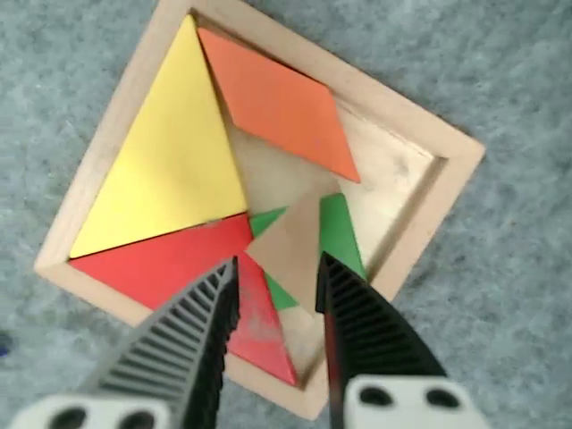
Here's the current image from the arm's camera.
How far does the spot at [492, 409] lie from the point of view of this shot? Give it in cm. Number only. 15.8
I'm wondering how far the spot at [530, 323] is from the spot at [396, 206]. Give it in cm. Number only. 6.8
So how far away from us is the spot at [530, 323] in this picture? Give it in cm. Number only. 15.1
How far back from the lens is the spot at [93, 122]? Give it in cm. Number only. 14.7
